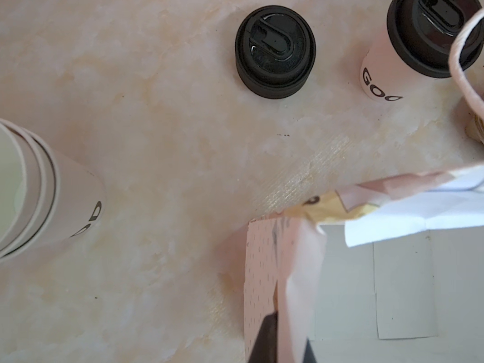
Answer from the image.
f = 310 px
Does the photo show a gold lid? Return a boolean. false
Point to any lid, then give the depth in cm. (435, 24), 25.7 cm
